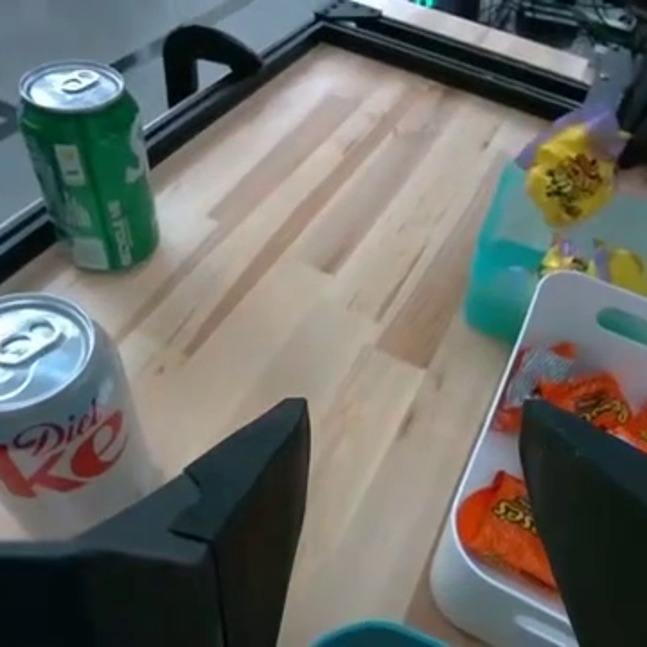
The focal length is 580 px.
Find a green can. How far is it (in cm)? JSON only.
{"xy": [79, 115], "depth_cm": 30.9}
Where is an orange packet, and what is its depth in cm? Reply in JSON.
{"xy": [495, 514], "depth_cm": 29.8}
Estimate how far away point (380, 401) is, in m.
0.361
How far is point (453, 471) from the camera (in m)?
0.337
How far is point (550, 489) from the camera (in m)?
0.092
